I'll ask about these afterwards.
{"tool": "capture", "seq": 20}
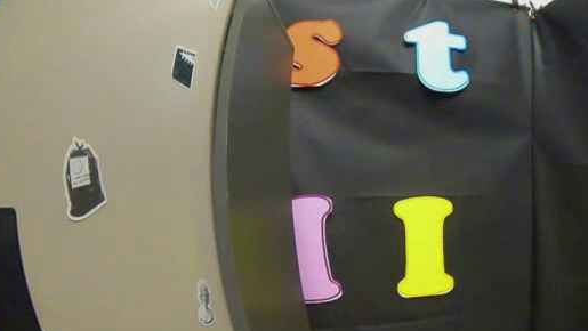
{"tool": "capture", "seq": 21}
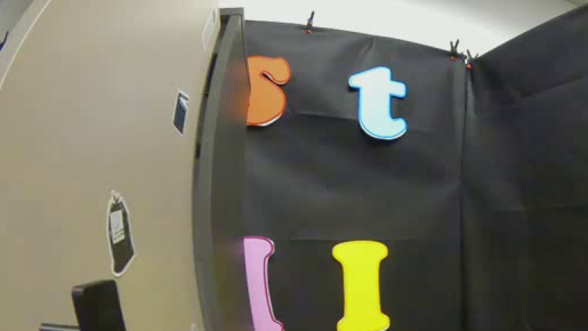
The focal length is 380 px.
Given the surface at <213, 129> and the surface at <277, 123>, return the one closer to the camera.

surface at <213, 129>

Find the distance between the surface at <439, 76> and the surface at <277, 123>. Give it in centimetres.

52.6

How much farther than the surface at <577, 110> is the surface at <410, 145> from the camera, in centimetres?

39.5

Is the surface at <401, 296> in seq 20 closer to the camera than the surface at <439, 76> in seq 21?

yes

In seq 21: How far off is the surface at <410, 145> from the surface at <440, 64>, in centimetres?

34.3

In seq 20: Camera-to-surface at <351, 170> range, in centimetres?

86.4

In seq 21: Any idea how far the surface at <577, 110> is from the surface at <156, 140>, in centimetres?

75.0

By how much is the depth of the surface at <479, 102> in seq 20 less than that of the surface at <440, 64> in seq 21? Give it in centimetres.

22.0

